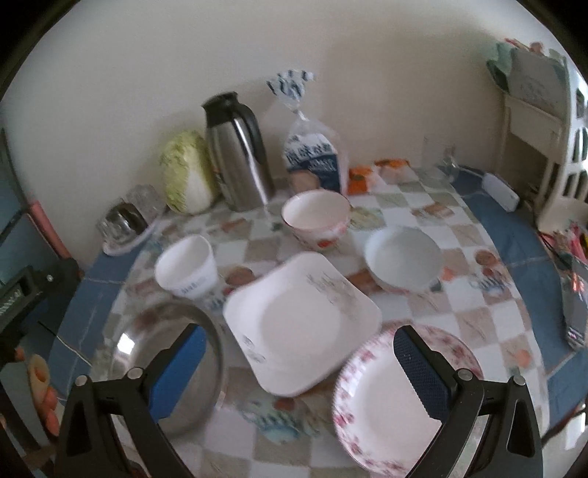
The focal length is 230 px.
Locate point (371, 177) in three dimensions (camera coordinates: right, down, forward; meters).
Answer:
(0.163, -0.181, 0.461)

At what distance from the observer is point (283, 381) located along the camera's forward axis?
229 mm

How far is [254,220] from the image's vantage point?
0.485 meters

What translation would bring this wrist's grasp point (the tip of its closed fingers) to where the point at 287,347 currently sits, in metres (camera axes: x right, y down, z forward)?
(-0.015, 0.076, 0.145)

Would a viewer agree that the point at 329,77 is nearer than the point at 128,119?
Yes

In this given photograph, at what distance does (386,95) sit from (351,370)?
591mm

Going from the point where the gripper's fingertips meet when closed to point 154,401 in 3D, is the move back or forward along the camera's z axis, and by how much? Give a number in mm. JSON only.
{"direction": "back", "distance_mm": 75}

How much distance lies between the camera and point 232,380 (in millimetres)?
255

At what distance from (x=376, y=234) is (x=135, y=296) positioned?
48.1 cm

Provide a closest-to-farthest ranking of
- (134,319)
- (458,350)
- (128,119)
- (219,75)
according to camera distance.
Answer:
(458,350) → (134,319) → (219,75) → (128,119)

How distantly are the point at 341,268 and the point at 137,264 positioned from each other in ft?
1.584

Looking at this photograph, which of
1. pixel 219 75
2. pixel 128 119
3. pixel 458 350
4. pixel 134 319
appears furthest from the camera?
pixel 128 119

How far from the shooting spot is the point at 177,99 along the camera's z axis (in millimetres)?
444

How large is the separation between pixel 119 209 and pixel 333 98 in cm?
64.6

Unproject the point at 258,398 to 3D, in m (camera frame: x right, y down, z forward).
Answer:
(-0.048, 0.170, 0.234)

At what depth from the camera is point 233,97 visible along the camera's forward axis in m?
0.360

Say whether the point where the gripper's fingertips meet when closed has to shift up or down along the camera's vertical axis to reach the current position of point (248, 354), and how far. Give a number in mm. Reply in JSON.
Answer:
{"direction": "down", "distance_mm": 81}

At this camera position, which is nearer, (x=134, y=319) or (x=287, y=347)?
(x=287, y=347)

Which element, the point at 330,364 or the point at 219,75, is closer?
the point at 330,364

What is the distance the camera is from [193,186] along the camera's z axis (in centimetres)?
47.6

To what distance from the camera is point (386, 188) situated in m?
0.487

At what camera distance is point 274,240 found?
42.5cm

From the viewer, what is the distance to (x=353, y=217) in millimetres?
432

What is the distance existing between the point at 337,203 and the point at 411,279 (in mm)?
184

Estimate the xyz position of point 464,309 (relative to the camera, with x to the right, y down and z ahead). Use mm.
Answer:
(242, 73, 257)

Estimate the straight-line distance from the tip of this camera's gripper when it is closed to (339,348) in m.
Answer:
0.148

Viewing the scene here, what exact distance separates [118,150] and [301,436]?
924 mm
